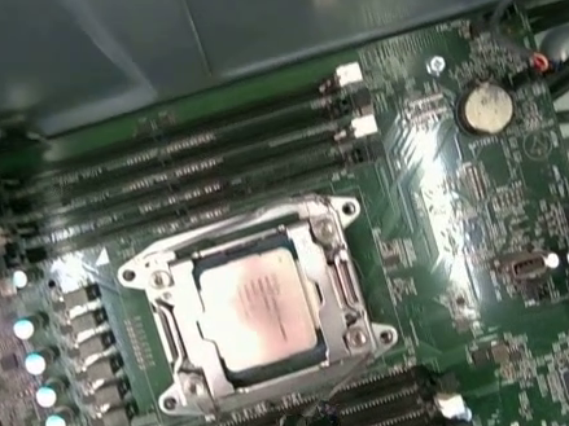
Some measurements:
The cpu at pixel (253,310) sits 206mm from the camera.
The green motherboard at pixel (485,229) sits 219mm from the camera.
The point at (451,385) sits 199mm from the camera.
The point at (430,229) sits 218mm from the camera.
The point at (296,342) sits 207mm from the camera.
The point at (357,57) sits 217mm from the camera.
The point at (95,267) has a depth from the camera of 211mm.
